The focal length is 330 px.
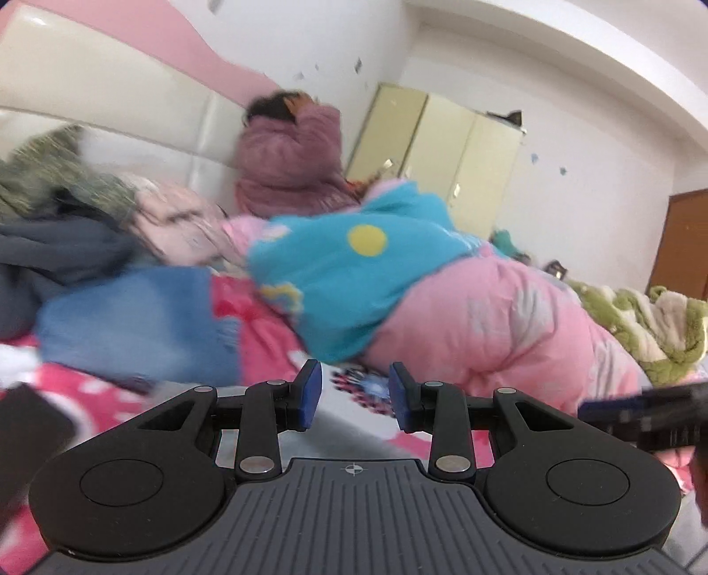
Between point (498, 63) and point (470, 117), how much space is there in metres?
0.95

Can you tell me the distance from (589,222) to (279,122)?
8.269 feet

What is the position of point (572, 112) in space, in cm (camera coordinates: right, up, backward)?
(186.7, 153.4, -208.3)

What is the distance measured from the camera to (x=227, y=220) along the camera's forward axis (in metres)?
0.75

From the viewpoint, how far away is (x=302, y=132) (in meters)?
0.78

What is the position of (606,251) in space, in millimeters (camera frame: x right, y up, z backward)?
(2103, 324, -2174)

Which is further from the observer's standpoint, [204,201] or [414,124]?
[414,124]

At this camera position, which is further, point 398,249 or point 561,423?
point 398,249

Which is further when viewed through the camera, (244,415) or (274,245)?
(274,245)

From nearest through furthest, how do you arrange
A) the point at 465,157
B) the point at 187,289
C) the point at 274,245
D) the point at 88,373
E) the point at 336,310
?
the point at 88,373, the point at 187,289, the point at 336,310, the point at 274,245, the point at 465,157

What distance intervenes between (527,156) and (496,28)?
116.2 cm

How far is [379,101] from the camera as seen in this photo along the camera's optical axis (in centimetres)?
208.6

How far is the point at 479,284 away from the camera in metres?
0.48

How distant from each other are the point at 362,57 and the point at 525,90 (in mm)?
1517

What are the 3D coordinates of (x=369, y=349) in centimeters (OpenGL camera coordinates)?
(2.0, -8.1, -45.4)

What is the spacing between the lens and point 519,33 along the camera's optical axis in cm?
184.0

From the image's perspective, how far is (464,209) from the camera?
6.754 feet

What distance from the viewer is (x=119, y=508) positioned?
0.04m

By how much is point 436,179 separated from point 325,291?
1836 mm

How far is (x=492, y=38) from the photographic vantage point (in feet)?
6.86

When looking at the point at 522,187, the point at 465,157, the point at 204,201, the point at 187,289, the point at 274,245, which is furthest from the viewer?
the point at 522,187

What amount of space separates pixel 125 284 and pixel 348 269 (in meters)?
0.30

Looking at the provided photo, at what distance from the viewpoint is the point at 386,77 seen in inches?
84.21
